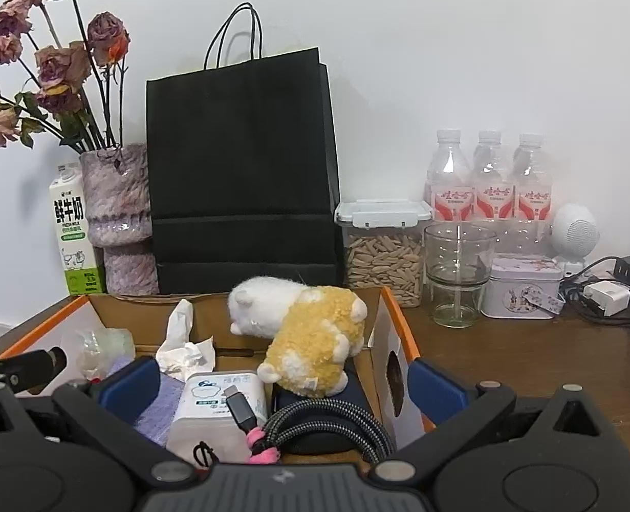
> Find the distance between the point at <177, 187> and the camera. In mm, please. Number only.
486
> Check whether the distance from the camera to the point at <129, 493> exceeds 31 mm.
yes
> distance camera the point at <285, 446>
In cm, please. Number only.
21.8
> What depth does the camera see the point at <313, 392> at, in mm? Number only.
247
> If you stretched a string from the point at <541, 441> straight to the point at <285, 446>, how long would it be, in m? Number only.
0.192
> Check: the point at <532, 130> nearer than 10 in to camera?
no
